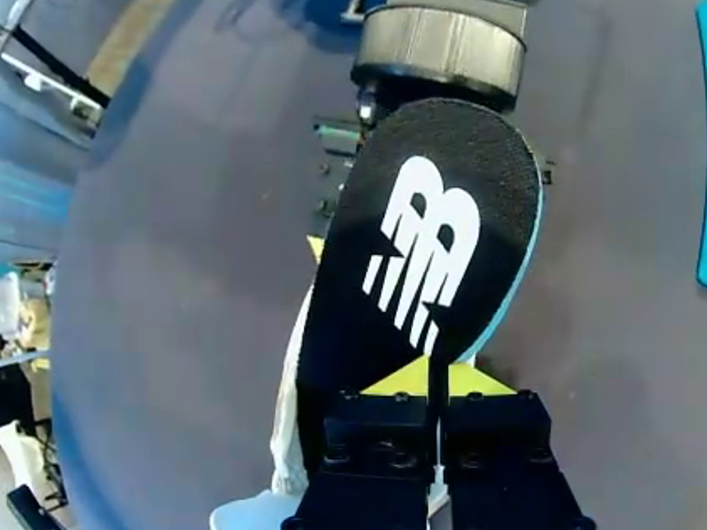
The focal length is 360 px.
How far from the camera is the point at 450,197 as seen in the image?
0.105 metres

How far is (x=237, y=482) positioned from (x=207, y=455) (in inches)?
1.38

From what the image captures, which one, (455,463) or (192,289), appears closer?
(455,463)

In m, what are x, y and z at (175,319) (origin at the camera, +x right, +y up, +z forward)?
(-0.158, -0.050, 0.281)

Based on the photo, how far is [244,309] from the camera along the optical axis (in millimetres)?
267

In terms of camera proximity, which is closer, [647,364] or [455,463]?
[455,463]

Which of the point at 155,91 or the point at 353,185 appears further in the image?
the point at 155,91

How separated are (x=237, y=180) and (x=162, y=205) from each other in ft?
0.284

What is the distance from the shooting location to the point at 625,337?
8.09 inches

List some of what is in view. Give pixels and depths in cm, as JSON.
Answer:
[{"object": "insole", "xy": [425, 237], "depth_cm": 10.8}]

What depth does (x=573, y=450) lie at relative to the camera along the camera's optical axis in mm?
208

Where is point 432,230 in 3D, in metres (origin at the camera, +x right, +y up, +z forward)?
(0.024, 0.011, 0.108)

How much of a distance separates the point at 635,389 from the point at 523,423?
0.738 ft

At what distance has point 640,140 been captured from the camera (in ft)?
0.685

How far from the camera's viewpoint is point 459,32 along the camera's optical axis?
105mm

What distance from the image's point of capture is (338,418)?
8.3 cm

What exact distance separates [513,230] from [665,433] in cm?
27.9

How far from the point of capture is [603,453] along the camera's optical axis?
20.2 cm
